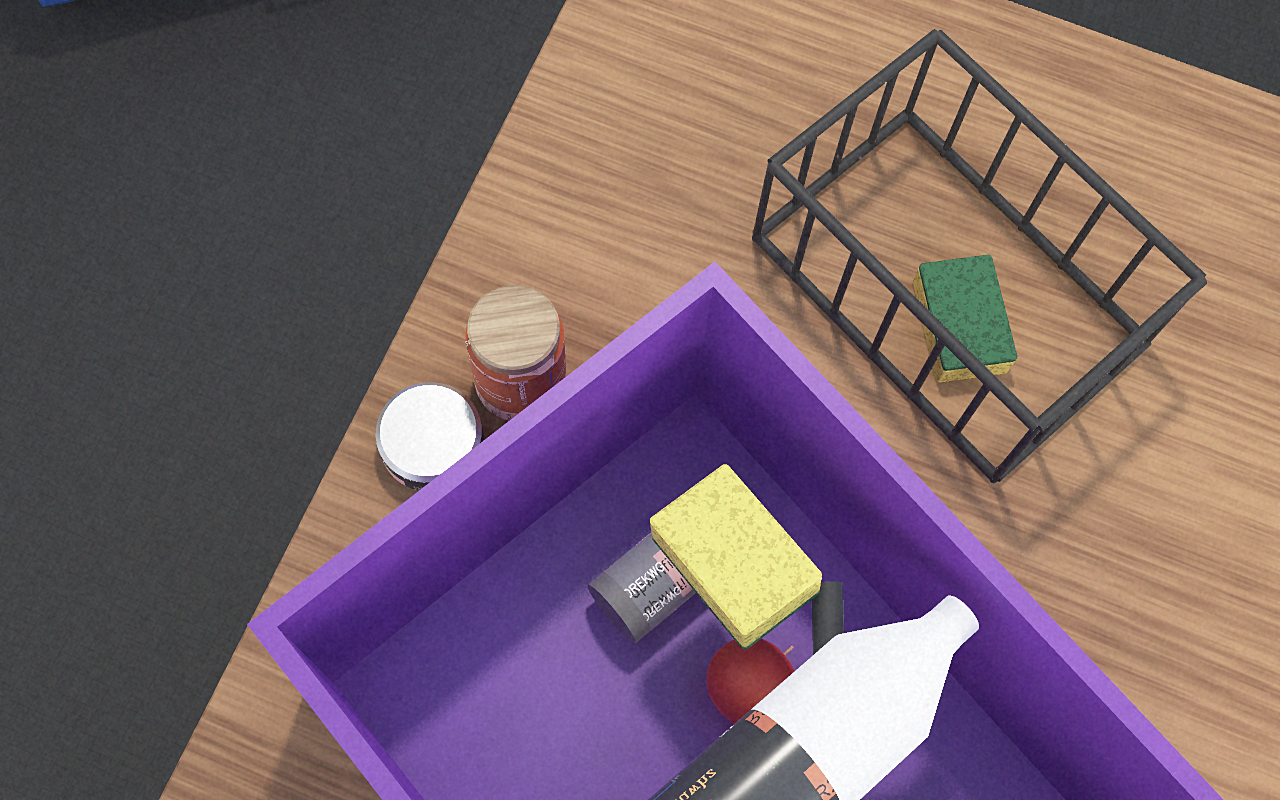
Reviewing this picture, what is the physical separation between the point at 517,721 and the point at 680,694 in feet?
0.42

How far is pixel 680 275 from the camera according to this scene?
1.30 m

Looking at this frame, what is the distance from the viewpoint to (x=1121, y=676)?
1191mm

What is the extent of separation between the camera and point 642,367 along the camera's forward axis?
3.578 feet

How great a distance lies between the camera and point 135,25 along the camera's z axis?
2.41m

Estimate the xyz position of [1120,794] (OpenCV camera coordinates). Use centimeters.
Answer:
(33.3, 27.4, 104.8)

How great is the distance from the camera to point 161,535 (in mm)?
2123

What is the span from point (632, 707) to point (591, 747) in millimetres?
44

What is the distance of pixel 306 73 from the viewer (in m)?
2.38

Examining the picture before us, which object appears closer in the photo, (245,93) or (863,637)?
(863,637)

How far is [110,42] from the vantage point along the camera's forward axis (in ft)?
7.86

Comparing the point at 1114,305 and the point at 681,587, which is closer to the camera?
the point at 681,587

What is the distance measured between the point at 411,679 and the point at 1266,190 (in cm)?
85.5

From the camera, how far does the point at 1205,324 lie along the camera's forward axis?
1.30m

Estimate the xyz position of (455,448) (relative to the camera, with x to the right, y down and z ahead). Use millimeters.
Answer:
(-147, 39, 1205)

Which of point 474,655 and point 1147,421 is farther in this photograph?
point 1147,421

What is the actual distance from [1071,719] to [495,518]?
1.425 ft

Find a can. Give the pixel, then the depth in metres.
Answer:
(426, 432), 1.209 metres
